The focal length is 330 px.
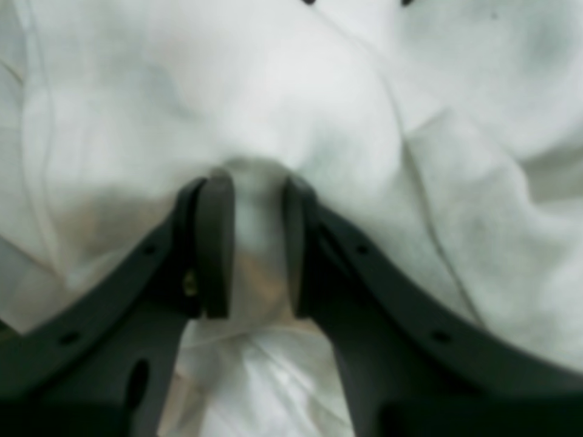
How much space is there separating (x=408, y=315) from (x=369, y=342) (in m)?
0.012

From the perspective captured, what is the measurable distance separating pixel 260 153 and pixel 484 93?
8.1 centimetres

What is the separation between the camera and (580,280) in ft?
0.402

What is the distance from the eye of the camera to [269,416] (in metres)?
0.128

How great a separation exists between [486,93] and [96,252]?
0.150 m

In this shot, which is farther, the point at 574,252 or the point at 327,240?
the point at 574,252

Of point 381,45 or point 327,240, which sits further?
point 381,45

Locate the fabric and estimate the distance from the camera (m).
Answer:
(231,91), 0.115 m

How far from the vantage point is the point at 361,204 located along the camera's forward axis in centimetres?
11.1

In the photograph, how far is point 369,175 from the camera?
110 millimetres

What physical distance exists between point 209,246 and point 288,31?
3.11 inches

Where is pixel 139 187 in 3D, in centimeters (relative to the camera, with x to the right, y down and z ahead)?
(-5.3, -1.1, 11.0)

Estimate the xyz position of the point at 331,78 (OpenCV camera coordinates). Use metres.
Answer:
(0.013, -0.047, 0.115)

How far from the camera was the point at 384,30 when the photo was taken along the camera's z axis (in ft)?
0.395

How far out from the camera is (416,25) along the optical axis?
119 mm

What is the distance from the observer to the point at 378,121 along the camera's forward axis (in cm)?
11.3

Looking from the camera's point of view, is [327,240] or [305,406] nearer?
[327,240]

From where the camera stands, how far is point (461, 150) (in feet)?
0.352
